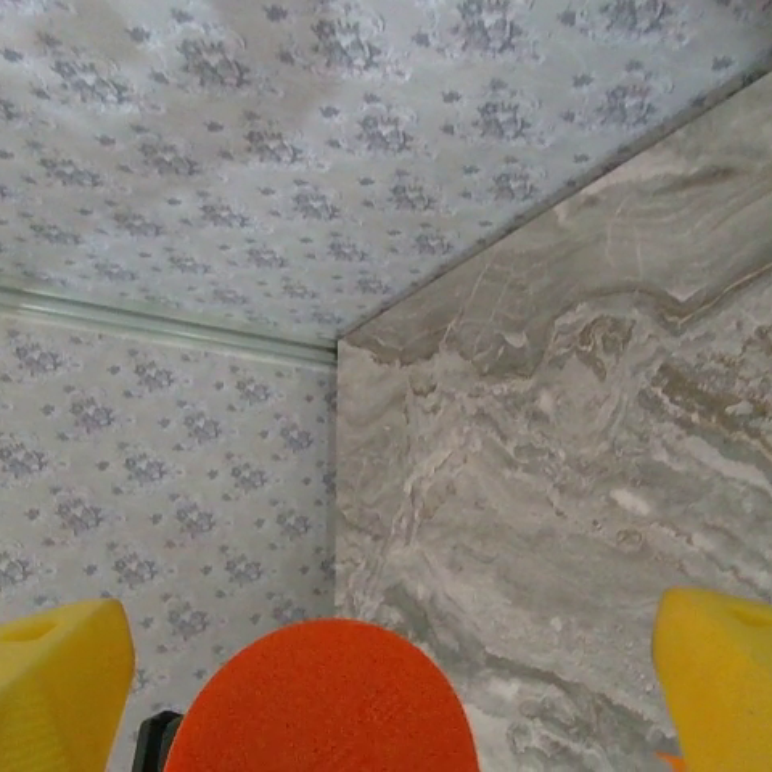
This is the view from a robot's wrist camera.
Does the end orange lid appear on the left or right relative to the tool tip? left
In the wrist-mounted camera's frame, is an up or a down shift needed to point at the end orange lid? down
